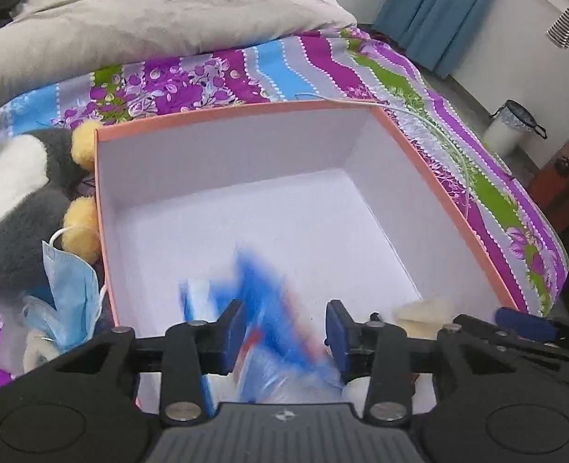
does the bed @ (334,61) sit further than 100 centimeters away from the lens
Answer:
No
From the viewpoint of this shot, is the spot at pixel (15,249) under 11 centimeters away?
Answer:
No
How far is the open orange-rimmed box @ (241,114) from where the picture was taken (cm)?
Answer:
Close to 32.5 centimeters.
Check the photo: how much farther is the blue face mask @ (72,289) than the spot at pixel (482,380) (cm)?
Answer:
It's 17.0 centimeters farther away.
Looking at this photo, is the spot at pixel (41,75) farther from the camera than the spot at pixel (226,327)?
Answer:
Yes
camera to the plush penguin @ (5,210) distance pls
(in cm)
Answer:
About 21.9 centimeters from the camera.
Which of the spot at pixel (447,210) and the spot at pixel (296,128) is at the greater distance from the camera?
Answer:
The spot at pixel (296,128).
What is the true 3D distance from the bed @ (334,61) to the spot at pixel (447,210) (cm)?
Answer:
Roughly 44.5 centimeters in a straight line.
